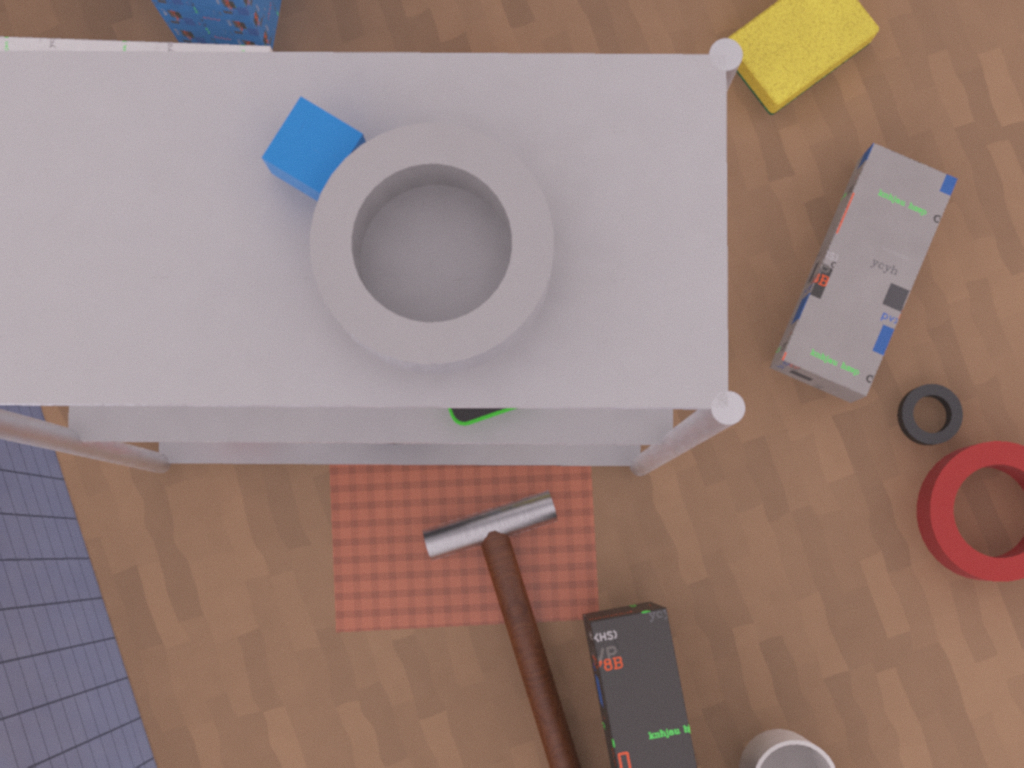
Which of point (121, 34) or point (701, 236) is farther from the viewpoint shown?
point (121, 34)

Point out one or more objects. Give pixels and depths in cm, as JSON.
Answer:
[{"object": "hammer", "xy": [515, 606], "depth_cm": 140.7}, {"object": "box", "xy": [863, 273], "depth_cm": 139.3}]

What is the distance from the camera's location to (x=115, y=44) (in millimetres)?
1281

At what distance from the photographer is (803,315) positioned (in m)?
1.390

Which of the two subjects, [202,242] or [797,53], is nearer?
[202,242]

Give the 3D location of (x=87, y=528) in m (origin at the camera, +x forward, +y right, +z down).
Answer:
(1.439, -0.356, 0.121)

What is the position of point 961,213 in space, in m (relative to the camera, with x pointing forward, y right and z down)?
(1.464, 0.384, -0.145)

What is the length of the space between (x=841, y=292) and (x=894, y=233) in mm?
65

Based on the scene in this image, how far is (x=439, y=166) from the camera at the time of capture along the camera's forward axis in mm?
818

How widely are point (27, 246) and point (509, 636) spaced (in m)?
0.666

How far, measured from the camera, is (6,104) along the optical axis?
34.04 inches

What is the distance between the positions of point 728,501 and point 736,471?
0.026 metres

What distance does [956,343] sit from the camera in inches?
57.22

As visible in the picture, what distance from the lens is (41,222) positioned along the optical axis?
859 mm

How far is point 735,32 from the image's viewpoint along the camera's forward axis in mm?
1441

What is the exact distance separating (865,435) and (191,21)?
2.151ft

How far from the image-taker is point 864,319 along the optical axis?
1.390 m
